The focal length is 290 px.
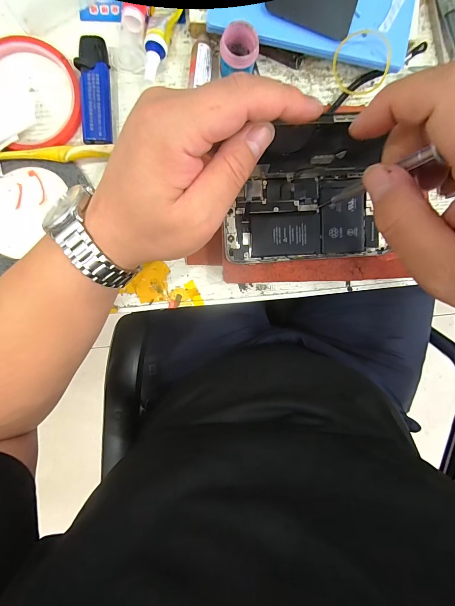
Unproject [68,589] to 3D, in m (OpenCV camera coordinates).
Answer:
(-0.086, 0.155, 0.159)

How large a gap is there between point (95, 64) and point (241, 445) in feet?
1.110

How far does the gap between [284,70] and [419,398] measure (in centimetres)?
128.2

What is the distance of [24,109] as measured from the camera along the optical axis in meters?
0.251

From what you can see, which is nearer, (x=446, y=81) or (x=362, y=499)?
(x=446, y=81)

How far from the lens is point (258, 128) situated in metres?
0.162

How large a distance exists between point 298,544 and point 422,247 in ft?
0.606

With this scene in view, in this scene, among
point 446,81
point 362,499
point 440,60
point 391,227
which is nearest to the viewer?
point 446,81

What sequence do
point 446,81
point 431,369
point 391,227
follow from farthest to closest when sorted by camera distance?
point 431,369
point 391,227
point 446,81

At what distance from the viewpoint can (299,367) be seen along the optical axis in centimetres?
36.7

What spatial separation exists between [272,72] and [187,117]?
0.191 m

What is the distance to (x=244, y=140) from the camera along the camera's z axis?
16.2 cm

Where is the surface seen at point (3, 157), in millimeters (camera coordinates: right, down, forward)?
(-188, -122, 246)

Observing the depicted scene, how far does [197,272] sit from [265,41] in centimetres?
20.4

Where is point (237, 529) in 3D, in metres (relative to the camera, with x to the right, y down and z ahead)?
(0.006, 0.143, 0.185)

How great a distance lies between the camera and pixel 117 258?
18.6 centimetres

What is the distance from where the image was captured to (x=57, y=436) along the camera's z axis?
1062 mm

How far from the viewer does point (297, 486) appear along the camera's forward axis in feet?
0.701

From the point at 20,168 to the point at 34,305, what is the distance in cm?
14.2

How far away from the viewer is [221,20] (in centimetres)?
23.7

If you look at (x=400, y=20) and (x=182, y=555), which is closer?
(x=182, y=555)

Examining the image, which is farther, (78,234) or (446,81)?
(78,234)

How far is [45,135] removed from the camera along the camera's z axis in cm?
25.6
